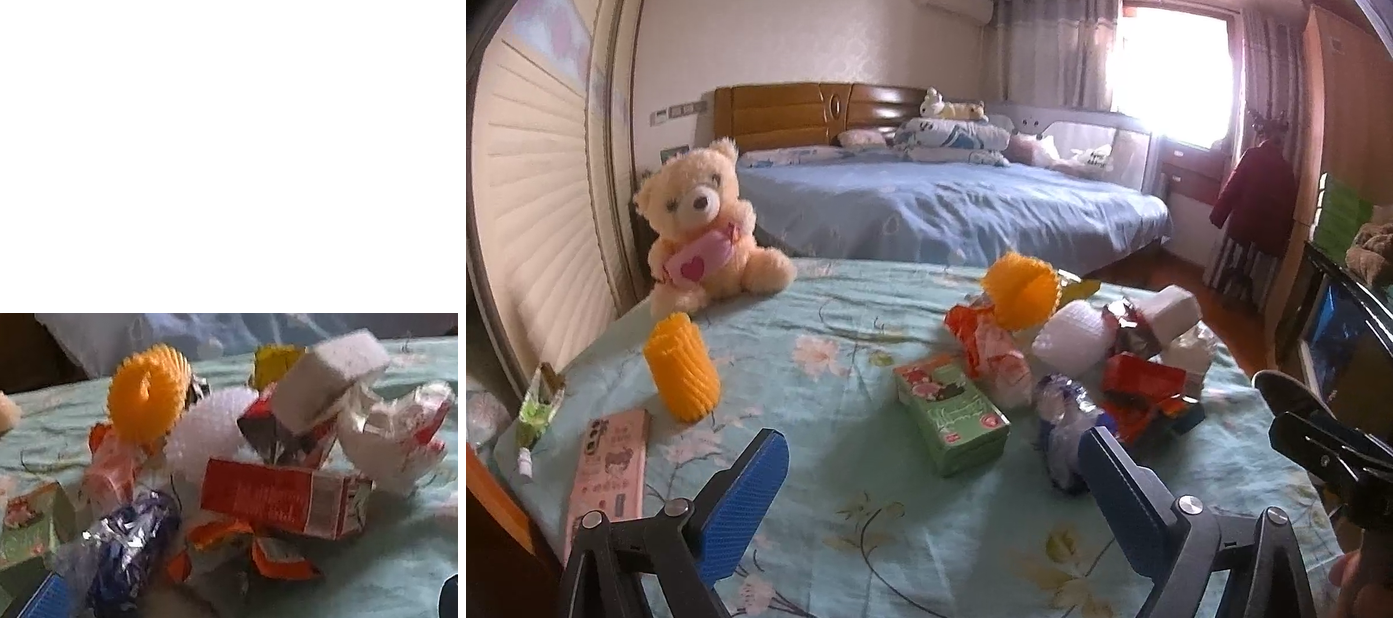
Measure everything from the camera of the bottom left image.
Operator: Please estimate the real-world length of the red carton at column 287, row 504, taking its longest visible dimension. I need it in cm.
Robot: Around 8.8 cm.
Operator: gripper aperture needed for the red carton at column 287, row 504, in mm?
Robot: Around 32 mm.
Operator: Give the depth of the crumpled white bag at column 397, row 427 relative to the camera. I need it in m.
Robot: Around 0.223 m.
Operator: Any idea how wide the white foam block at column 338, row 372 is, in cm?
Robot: Around 3.0 cm.
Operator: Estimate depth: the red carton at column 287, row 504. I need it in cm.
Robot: Around 21.6 cm.
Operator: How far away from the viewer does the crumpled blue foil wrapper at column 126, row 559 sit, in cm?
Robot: Around 22.3 cm.
